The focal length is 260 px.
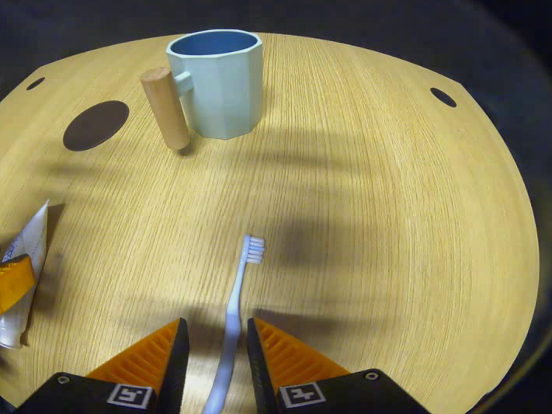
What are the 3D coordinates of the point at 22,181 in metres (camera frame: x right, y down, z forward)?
(-0.299, -0.050, 0.196)

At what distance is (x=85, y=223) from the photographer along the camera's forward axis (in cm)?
18.0

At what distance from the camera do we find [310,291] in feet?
0.593

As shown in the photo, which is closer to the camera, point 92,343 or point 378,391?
point 378,391

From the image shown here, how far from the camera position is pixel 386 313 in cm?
17.8

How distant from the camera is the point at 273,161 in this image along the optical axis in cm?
23.9

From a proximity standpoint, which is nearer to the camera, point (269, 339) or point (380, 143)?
point (269, 339)

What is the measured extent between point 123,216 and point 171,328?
122 mm

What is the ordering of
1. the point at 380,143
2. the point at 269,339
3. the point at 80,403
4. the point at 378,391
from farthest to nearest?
1. the point at 380,143
2. the point at 269,339
3. the point at 378,391
4. the point at 80,403

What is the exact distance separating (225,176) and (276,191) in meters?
0.047

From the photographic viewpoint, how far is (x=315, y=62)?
1.226 ft

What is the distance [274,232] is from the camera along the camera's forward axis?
0.201m

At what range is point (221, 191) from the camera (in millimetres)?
213

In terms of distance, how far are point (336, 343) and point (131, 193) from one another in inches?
8.73

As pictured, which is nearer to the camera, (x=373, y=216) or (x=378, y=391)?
(x=378, y=391)

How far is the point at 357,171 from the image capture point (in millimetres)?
248

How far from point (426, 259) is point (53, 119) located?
511 millimetres

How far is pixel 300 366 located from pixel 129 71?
48.0 centimetres

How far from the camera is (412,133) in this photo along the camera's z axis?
0.976 ft

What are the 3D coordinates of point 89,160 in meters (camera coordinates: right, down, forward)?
(-0.191, -0.064, 0.215)

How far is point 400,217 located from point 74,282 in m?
0.297

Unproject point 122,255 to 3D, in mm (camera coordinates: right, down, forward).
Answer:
(-120, 42, 172)

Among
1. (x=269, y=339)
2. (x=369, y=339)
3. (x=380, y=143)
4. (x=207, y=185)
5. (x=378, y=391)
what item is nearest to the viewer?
(x=378, y=391)
